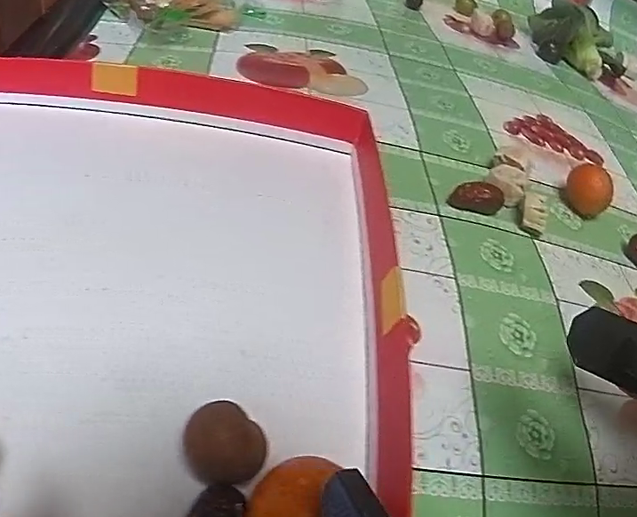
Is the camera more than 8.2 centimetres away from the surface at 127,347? Yes
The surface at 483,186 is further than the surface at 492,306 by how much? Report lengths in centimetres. Something like 4.4 centimetres.
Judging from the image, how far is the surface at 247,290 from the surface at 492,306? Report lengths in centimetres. My estimate is 11.5 centimetres.
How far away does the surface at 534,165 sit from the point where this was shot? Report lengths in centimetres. 35.2 centimetres or so.
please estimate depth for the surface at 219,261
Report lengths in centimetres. Around 21.9 centimetres.
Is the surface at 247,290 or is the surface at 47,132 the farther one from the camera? The surface at 47,132, I'd say.
